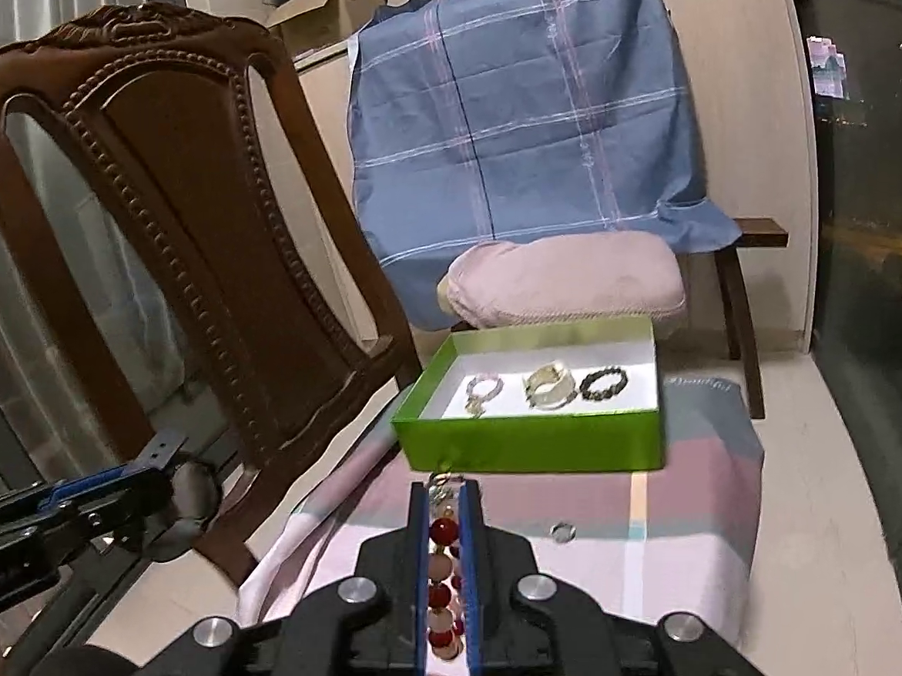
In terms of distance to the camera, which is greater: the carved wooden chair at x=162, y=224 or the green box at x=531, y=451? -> The green box.
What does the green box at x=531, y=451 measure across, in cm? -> 30.4 cm.
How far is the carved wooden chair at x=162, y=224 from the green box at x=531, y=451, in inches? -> 16.3 in.
